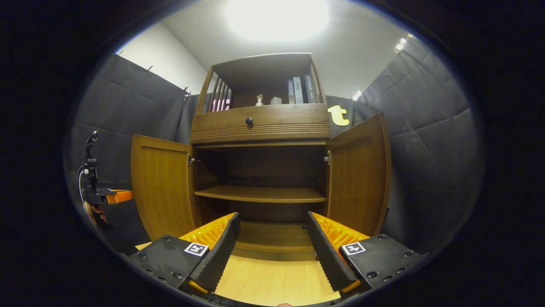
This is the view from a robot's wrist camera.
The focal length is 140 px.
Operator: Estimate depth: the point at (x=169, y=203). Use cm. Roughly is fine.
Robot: 36 cm
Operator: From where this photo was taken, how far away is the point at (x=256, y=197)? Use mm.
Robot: 475 mm
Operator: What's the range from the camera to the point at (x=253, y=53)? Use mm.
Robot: 1548 mm
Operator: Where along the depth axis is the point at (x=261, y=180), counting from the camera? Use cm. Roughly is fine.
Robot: 81 cm
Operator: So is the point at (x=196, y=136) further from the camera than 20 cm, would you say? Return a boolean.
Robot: true
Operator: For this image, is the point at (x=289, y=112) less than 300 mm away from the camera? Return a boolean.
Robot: false
